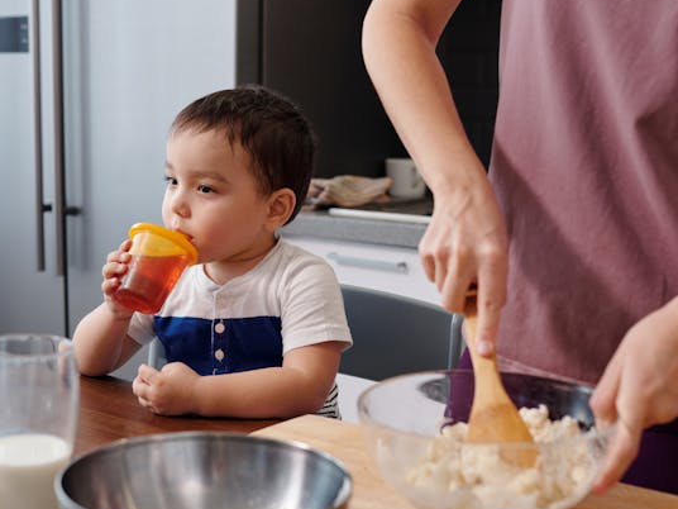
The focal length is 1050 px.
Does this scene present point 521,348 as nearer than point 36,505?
No

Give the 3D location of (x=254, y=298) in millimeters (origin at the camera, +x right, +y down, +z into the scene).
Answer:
(-116, 60, 1441)

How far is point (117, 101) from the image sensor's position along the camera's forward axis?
278cm

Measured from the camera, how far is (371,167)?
3.16 metres

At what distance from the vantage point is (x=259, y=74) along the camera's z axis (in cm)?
267

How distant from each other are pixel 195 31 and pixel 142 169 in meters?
0.39

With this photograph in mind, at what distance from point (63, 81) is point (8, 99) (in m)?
0.24

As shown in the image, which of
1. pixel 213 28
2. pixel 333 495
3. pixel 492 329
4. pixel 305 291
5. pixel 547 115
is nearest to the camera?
pixel 333 495

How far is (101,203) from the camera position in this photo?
283cm

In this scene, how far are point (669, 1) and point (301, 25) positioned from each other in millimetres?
1882

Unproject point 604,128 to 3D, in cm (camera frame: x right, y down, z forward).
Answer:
(26, -12, 105)

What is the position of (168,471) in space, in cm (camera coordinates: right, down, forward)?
(-13, 16, 76)

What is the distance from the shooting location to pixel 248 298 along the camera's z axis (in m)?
1.44

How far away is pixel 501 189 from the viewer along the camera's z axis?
1.14 meters

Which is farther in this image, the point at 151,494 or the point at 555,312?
the point at 555,312

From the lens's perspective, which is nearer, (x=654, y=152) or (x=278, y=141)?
(x=654, y=152)

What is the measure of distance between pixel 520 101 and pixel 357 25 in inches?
76.5

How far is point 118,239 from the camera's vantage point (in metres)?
2.82

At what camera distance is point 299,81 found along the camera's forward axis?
2826mm

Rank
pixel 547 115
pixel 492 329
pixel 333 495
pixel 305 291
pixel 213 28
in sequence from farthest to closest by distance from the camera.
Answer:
pixel 213 28 → pixel 305 291 → pixel 547 115 → pixel 492 329 → pixel 333 495

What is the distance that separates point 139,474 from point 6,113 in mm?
2475

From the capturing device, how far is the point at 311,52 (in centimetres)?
285

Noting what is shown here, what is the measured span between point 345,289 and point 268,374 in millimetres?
422
